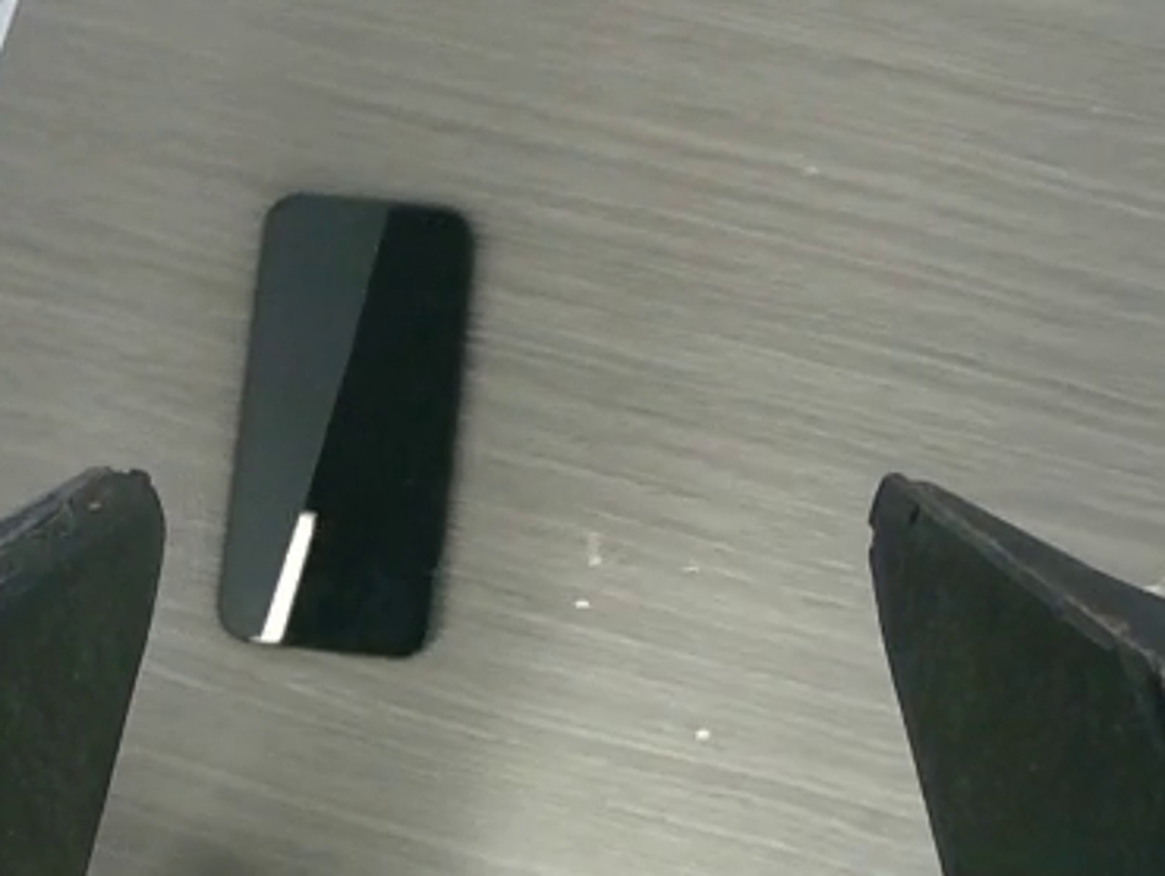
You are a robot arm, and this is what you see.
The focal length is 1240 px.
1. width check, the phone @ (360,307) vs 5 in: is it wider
No.
